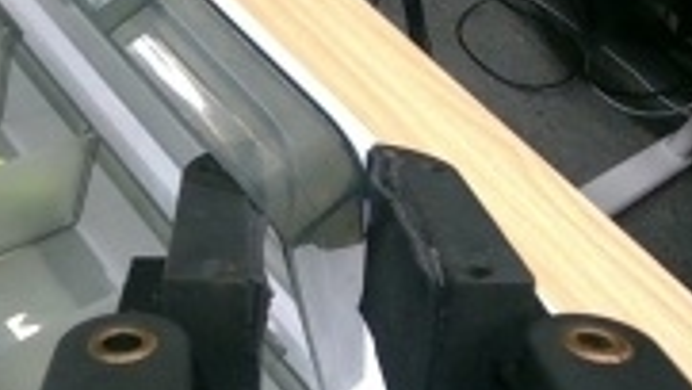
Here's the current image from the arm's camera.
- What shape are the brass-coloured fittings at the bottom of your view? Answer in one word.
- Round
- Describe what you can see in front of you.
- Your two black gripper fingers are on either side of the rounded edge of a clear, greyish plastic object on a light wooden table, with a dark floor and cables in the background.
- What is the depth value of the spot at x=200, y=70? Report lengths in millimeters. Return JSON.
- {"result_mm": 94}
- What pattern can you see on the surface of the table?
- The table has a light wood-grain pattern.
